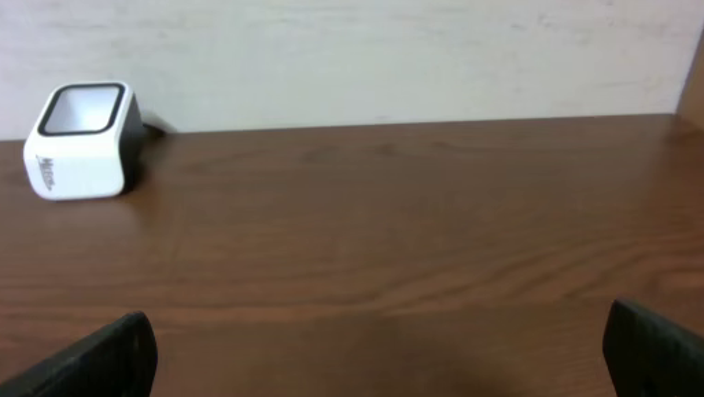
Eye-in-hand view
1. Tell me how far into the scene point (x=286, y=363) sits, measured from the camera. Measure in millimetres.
Approximately 292 millimetres
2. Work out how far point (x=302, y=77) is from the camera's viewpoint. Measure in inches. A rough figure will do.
Approximately 23 inches
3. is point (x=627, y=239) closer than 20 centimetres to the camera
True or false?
False
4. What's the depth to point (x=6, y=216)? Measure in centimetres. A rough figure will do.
Approximately 44 centimetres
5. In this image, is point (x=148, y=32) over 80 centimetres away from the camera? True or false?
False
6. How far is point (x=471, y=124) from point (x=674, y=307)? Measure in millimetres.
Approximately 351 millimetres
